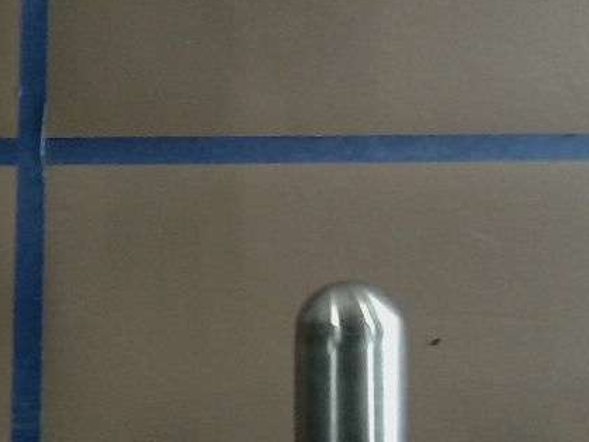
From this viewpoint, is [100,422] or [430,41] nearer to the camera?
[100,422]

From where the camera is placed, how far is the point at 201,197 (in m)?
0.225

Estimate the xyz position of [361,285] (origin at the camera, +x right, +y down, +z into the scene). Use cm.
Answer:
(2.2, 2.1, 21.3)

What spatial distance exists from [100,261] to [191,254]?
0.031 metres

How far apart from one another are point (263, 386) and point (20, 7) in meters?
0.158

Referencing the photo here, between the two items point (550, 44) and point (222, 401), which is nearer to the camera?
point (222, 401)

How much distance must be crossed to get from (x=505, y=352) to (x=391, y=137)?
83 millimetres

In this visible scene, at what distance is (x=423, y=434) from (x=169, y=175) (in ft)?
0.401

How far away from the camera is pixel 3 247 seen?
22.2cm

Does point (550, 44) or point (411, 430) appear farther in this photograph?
point (550, 44)

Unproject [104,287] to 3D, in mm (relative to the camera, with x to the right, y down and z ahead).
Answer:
(-64, 23, 220)

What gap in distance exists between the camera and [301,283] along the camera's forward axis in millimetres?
221

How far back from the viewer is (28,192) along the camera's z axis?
0.225 m

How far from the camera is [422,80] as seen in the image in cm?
23.3

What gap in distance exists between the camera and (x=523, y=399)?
216 millimetres

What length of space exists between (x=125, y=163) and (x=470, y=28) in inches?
5.15

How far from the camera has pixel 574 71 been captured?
0.233m

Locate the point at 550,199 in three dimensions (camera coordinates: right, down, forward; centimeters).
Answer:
(8.9, -0.8, 22.6)

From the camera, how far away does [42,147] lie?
0.746 ft

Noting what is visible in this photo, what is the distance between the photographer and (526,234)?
224mm
